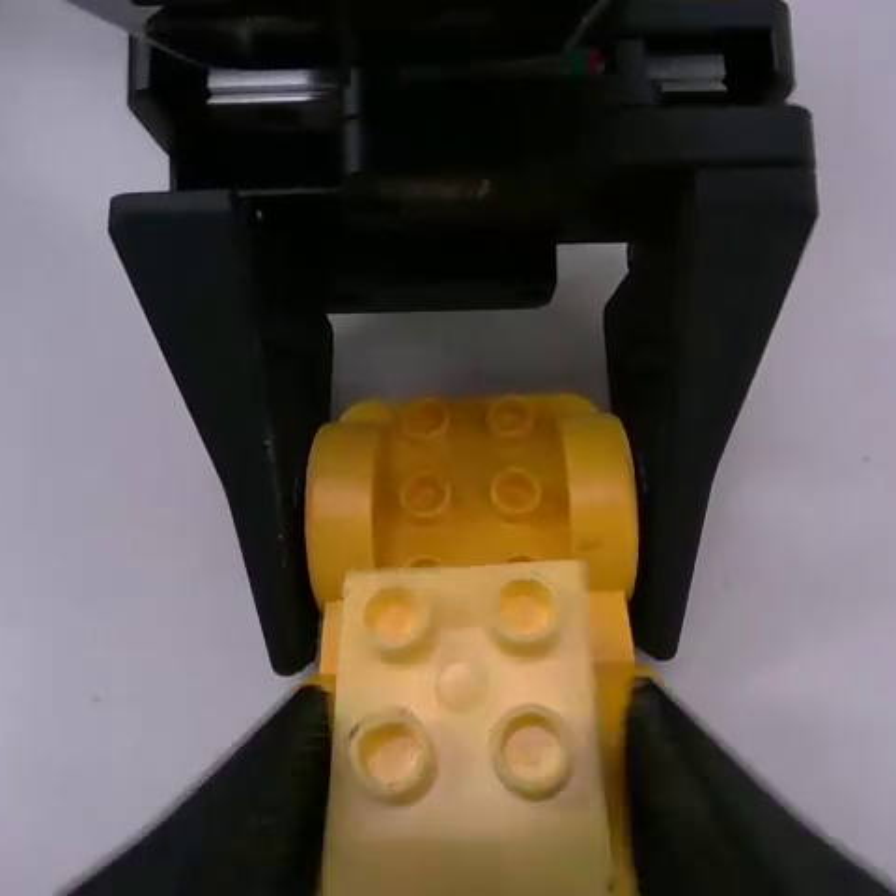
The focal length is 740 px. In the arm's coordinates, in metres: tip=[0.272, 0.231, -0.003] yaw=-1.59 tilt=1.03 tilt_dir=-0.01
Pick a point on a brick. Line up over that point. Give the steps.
Brick: at (462, 747)
Going straight down, the gripper lands at: (478, 725)
Gap right in the picture ≈ -0.002 m
Gap up in the picture ≈ -0.005 m
Picture right, in the arm's axes = (cos(yaw), sin(yaw)) = (cos(-1.59), sin(-1.59)) = (-0.019, -1.000)
Picture up, in the arm's axes = (-sin(yaw), cos(yaw)) = (1.000, -0.019)
Move = gap right · picture right + gap up · picture up = -0.002 · (-0.019, -1.000) + (-0.005) · (1.000, -0.019) = (-0.005, 0.002) m
Target = tip + move = (0.272, 0.231) + (-0.005, 0.002) = (0.267, 0.233) m
Distance to move = √((-0.005)² + 0.002²) = 0.005 m
Lined up before the move (within 0.02 m)? 0.005 < 0.02, so yes
